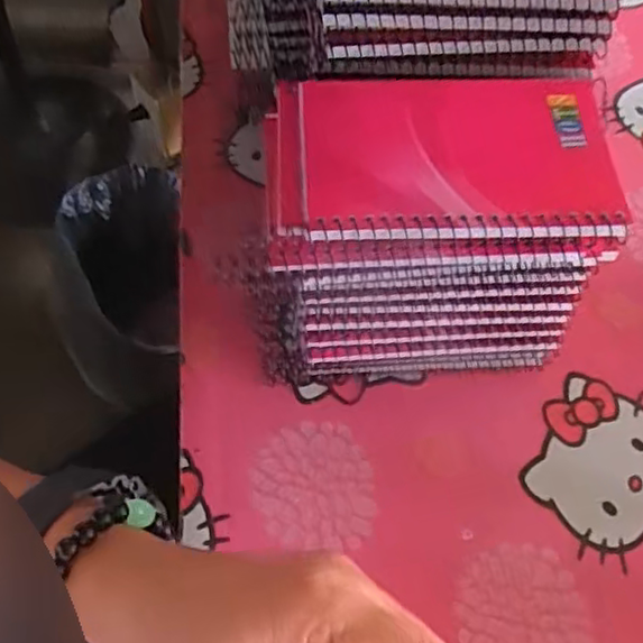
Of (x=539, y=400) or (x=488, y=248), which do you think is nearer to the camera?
(x=488, y=248)

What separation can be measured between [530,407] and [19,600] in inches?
10.56

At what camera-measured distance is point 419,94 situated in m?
0.315

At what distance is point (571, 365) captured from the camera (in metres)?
0.394

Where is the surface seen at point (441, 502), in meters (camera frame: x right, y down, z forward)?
(0.060, 0.090, 0.357)

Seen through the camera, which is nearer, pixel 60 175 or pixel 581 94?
pixel 581 94

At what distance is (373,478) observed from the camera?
0.364m

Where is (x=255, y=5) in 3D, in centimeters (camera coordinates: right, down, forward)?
(-3.8, -18.3, 40.9)

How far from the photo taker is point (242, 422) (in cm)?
37.3

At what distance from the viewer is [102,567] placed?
23.1cm

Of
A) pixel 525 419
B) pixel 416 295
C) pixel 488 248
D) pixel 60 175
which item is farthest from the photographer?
pixel 60 175

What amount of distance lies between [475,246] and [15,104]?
1.388 m

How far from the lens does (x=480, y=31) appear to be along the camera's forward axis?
0.320 m

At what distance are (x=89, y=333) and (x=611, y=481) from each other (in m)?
0.793

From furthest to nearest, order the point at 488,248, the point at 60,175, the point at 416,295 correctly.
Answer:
the point at 60,175
the point at 416,295
the point at 488,248

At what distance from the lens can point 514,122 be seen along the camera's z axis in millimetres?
310

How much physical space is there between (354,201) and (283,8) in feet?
0.592

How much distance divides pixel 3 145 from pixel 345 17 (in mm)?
1320

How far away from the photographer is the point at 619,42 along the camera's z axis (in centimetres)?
53.5

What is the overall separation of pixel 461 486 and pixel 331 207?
164 millimetres

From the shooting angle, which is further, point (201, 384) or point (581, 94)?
point (201, 384)

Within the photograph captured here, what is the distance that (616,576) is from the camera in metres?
0.343

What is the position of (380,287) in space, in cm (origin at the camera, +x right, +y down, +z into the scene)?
(2.6, -1.5, 31.6)
